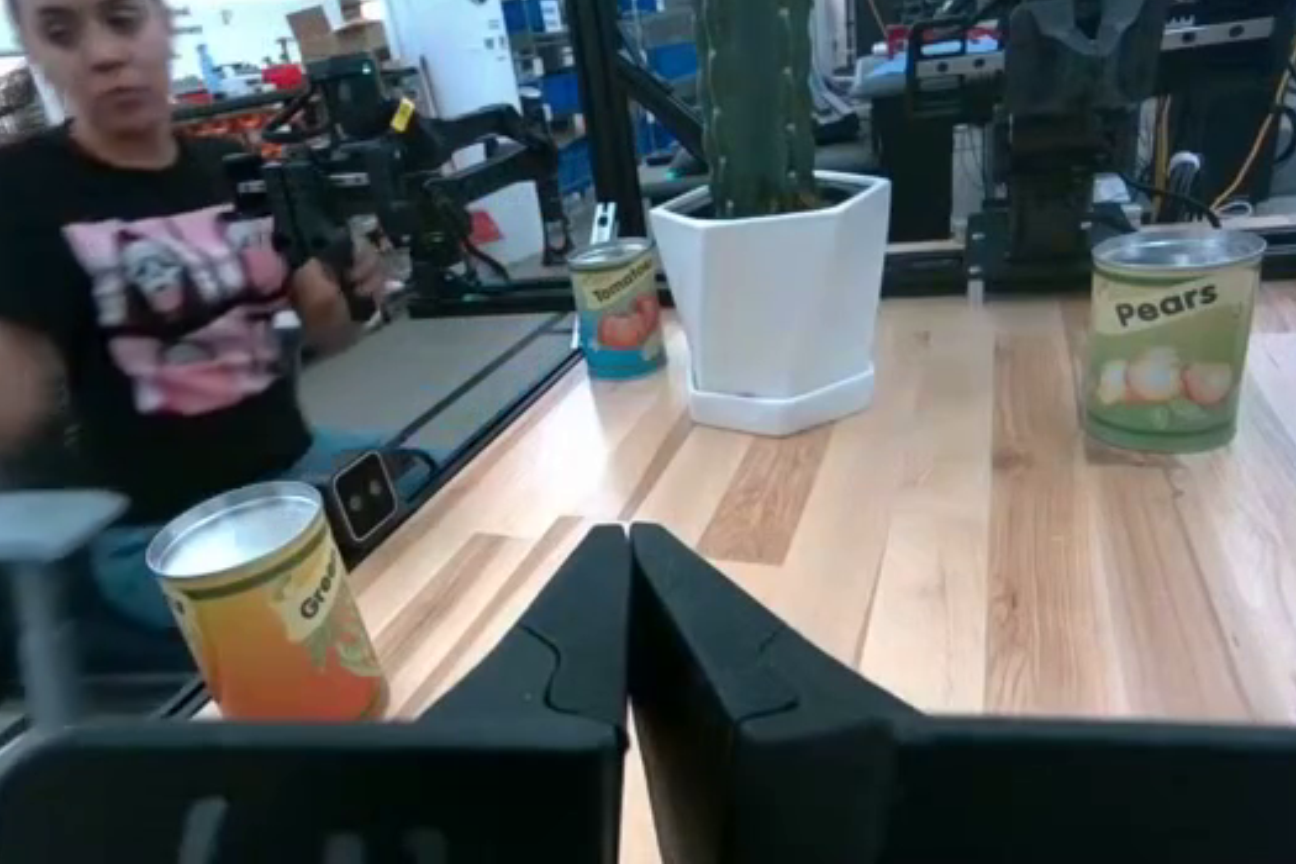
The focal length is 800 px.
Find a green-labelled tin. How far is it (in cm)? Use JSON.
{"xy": [1171, 275], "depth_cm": 37.7}
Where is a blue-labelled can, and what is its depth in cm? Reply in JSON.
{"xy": [613, 267], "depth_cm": 61.6}
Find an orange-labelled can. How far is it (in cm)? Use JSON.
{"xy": [245, 559], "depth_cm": 29.5}
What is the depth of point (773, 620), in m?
0.075
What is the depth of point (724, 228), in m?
0.454
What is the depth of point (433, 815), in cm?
3.4
